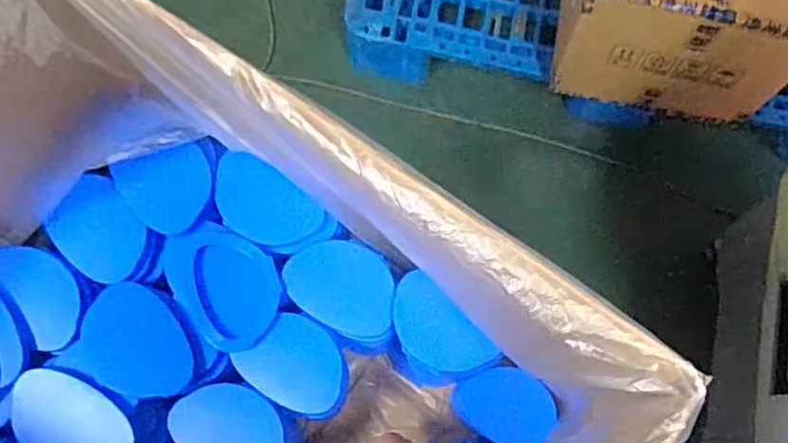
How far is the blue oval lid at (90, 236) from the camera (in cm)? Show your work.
Endpoints: (73, 185), (138, 272)
True size: about 8.7 cm
Size in pixels = sqrt((138 - 73)^2 + (272 - 185)^2) = 109 px
Focal length: about 670 px
Depth = focal length * true size / size in pixels = 670 * 8.7 / 109 = 53.5 cm
